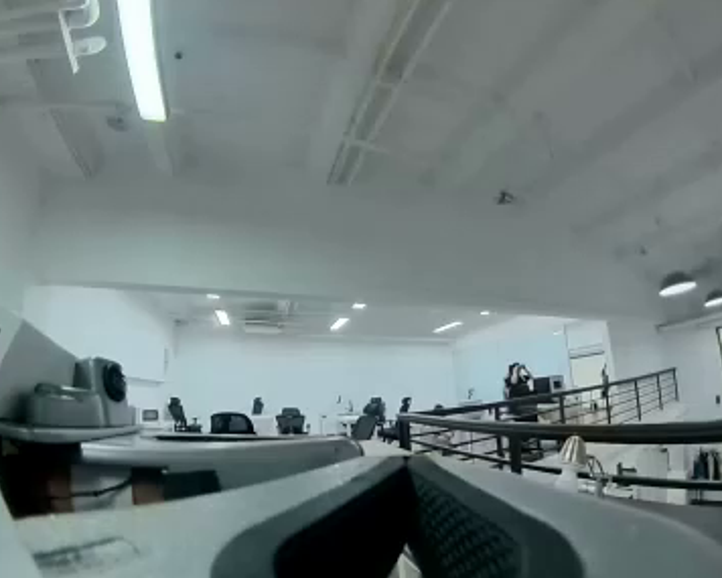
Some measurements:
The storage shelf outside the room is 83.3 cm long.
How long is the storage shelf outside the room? The storage shelf outside the room is 83.3 cm long.
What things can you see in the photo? There are office chairs, ceiling lights, a railing, a person in dark clothes and some grey equipment.
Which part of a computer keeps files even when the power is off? The storage drive
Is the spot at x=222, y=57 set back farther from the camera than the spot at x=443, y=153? No.
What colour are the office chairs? Black
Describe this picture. A low, wide view looks across a bright white office with a high ceiling, with a railing on the right and desk chairs in the background.
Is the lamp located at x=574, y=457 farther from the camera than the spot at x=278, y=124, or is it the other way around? spot at x=278, y=124
